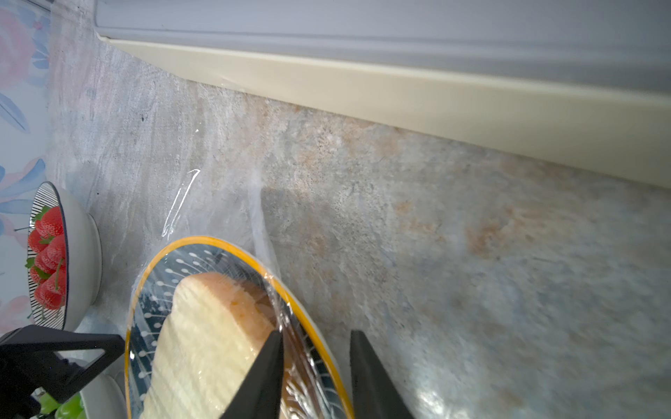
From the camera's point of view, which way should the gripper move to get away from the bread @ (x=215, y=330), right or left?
right
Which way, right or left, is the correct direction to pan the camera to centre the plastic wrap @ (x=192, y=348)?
left
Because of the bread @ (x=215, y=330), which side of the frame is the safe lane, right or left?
right
